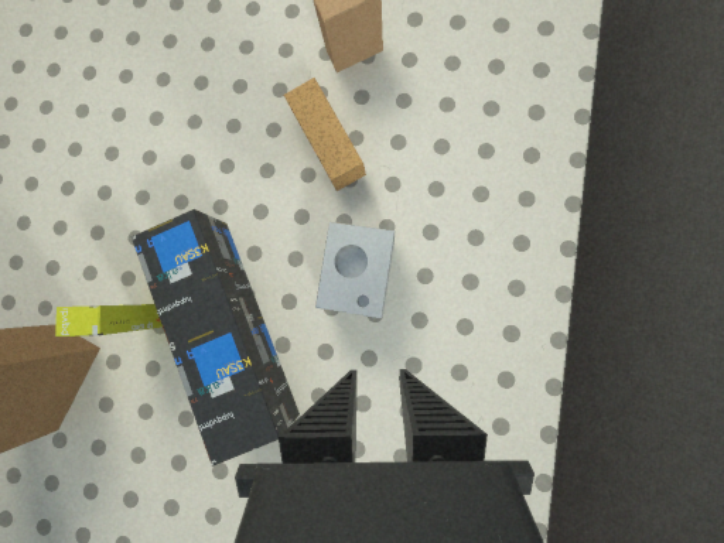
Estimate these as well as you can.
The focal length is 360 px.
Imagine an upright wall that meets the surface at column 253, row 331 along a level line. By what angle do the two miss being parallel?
0 degrees.
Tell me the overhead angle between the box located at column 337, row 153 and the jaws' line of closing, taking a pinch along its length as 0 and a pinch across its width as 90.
63 degrees.
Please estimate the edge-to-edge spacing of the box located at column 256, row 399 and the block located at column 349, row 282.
0.053 m.
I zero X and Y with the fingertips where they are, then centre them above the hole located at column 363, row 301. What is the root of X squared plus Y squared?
0.036 m.
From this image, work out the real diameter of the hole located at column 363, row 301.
0.008 m.
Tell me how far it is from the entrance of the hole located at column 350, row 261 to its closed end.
0.014 m.
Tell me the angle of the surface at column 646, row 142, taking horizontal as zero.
90 degrees.
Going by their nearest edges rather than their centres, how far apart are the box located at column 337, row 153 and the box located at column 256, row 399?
0.094 m.
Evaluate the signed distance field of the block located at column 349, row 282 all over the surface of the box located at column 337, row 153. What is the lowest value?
0.035 m.
